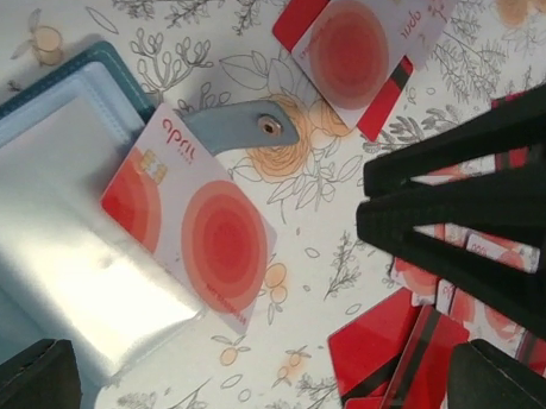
Which is nearer in depth, point (230, 32) or point (463, 23)?
Answer:
Point (230, 32)
Give the depth of point (332, 21) relative to the camera. Round it. Don't use digits.
Answer:
Twenty-five centimetres
Who's closer to the camera, point (179, 132) or point (383, 79)?
Answer:
Point (179, 132)
For this image, determine the depth of point (413, 45). Round it. Don't use digits.
Answer:
Twenty-eight centimetres
the depth at point (409, 64)? Round it. Don't use digits.
Answer:
Twenty-nine centimetres
